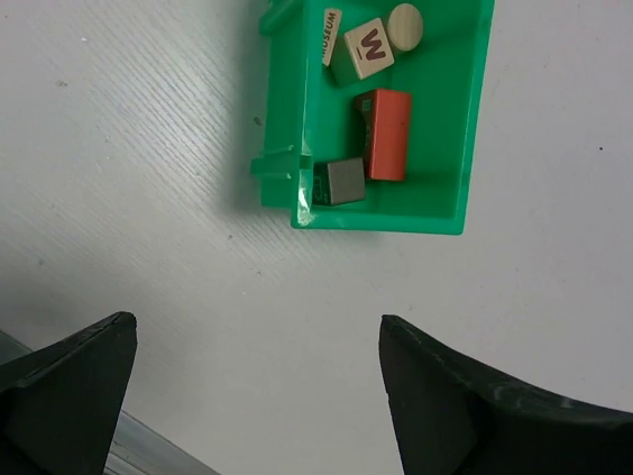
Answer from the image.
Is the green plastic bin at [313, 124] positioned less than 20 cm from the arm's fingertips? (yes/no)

Yes.

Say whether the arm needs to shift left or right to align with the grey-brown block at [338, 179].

Right.

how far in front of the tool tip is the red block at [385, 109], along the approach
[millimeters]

189 mm.

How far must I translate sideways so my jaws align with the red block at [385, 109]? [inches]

3.2 in to the right.

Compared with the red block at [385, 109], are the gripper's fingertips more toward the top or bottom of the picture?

Bottom.

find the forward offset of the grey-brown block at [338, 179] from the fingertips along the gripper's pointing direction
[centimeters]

15.3 cm.

